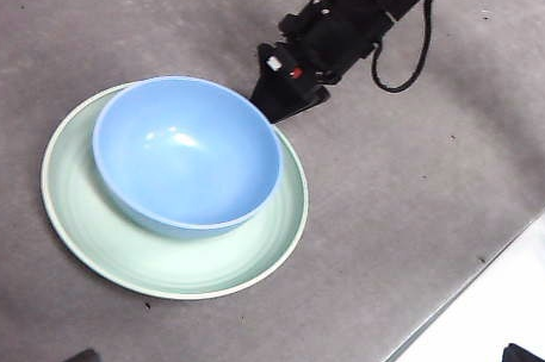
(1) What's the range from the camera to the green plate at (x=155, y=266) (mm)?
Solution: Approx. 437 mm.
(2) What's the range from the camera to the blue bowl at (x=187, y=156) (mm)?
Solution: Approx. 492 mm.
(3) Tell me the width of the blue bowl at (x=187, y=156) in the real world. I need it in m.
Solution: Approx. 0.146 m.
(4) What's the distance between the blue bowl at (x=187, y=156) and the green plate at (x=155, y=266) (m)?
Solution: Approx. 0.112 m.
